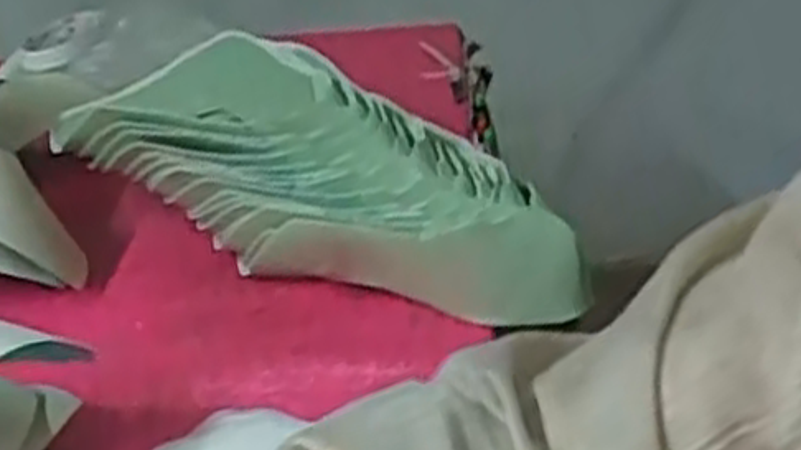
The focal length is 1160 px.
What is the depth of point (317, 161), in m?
0.684
